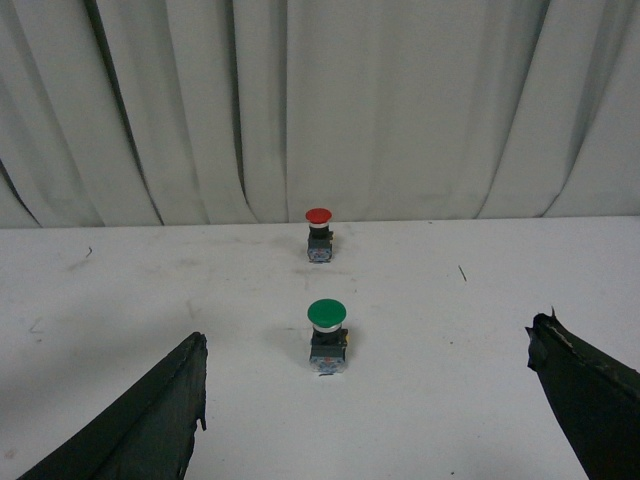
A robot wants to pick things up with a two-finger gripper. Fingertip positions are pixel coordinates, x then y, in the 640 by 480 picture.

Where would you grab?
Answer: [[300, 232], [338, 231]]

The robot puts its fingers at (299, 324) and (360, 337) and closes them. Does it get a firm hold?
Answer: Yes

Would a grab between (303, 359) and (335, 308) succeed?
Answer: Yes

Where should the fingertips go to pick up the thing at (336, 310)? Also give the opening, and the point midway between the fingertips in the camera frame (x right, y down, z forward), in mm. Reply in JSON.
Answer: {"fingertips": [[300, 332], [356, 336]], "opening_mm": 58, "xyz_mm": [8, 92, 409]}

